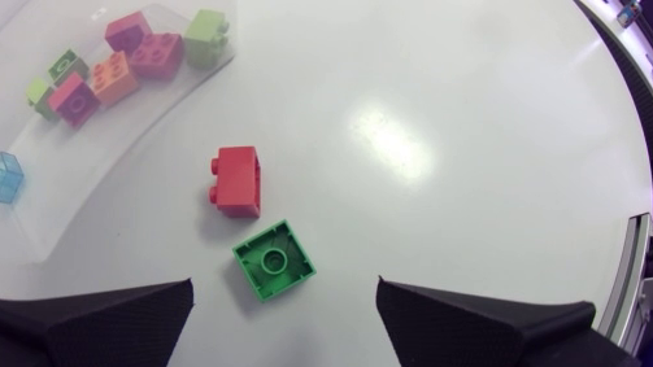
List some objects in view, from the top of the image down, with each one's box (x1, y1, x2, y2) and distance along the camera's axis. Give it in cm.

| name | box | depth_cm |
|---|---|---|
| lime green toy brick | [184, 9, 230, 69] | 15.9 |
| red toy brick | [105, 12, 152, 54] | 10.6 |
| red toy brick | [130, 34, 184, 79] | 13.9 |
| green toy brick | [48, 49, 90, 87] | 9.0 |
| orange toy brick | [92, 51, 139, 106] | 12.4 |
| red toy brick | [48, 71, 100, 128] | 11.1 |
| red toy brick | [209, 147, 261, 218] | 14.3 |
| green toy brick | [234, 220, 315, 302] | 15.3 |

